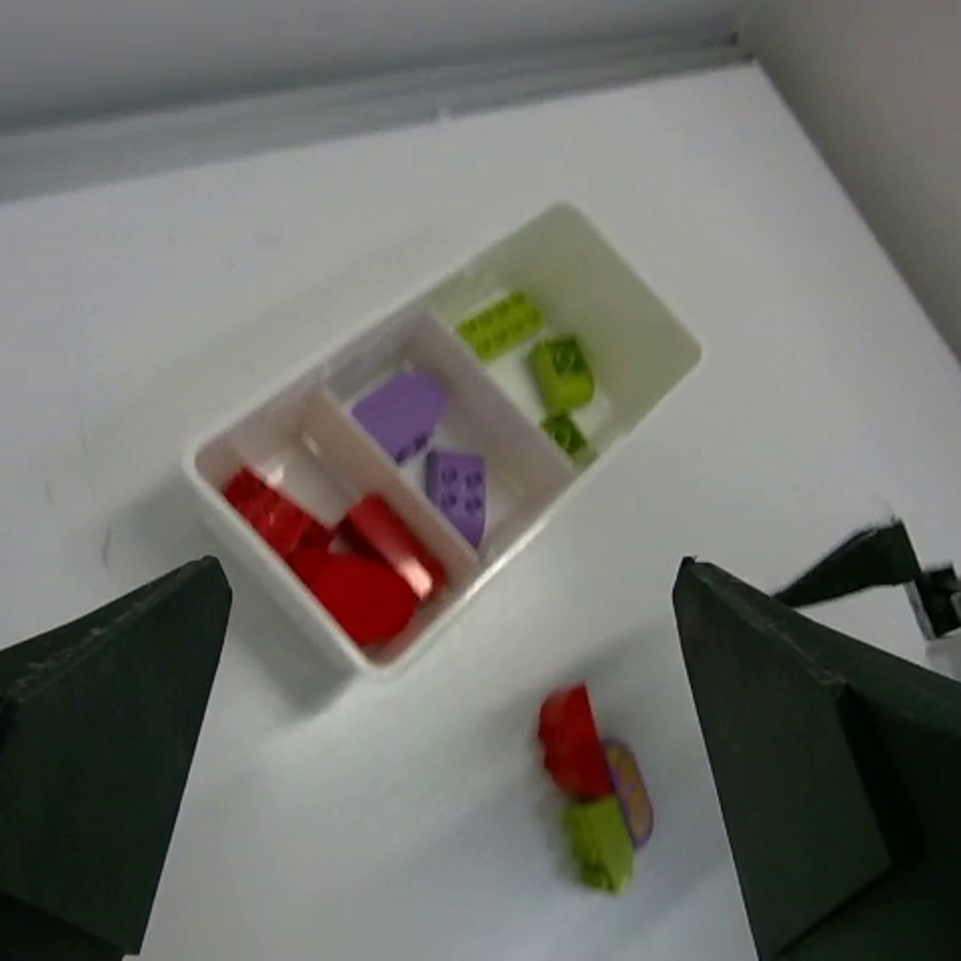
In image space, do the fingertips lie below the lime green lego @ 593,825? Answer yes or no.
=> No.
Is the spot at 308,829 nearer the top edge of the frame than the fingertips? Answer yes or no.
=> No.
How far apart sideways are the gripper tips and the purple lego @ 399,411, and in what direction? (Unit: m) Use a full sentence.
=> In the left-right direction, the purple lego @ 399,411 is displaced from the claw by 0.041 m to the left.
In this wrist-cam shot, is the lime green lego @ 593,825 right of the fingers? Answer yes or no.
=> Yes
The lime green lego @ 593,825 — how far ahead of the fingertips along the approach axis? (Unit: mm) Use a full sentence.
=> For the fingertips to be even with the lime green lego @ 593,825, the arm must advance 48 mm.
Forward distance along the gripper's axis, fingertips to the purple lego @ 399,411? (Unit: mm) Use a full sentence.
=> Ignoring sideways offset, the purple lego @ 399,411 is ahead of the fingertips along the tool axis by 245 mm.
